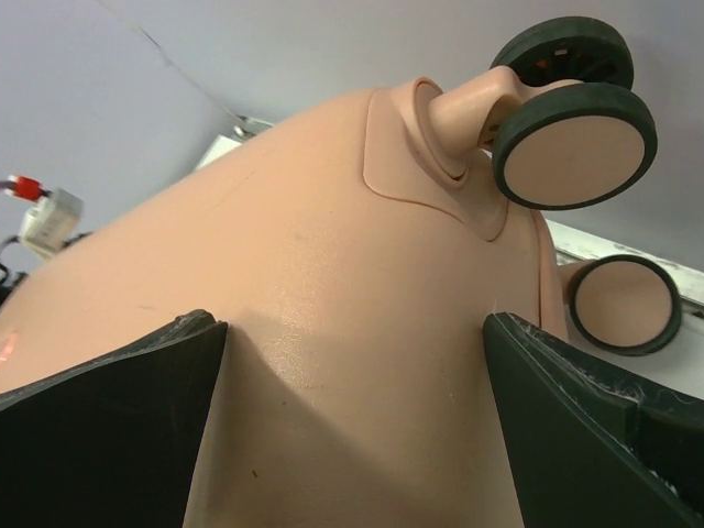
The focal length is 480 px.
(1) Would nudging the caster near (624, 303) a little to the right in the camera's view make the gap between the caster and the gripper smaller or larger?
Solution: Larger.
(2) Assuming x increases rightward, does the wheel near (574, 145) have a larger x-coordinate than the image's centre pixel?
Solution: Yes.
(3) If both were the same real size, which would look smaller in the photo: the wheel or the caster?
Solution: The caster.
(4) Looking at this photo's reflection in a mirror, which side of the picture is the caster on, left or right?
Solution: Left.
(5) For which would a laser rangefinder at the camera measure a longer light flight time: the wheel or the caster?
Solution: The caster.
